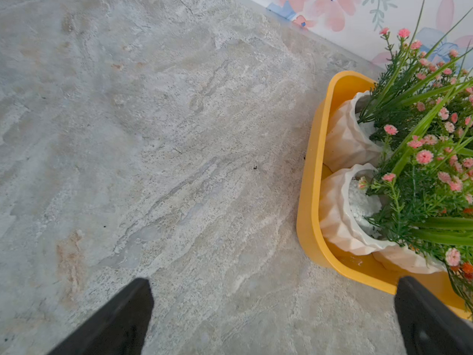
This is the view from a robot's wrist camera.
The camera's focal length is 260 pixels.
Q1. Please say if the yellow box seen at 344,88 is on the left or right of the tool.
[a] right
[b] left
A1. a

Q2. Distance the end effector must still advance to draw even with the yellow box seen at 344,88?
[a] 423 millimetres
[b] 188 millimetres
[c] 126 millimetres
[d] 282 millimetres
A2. d

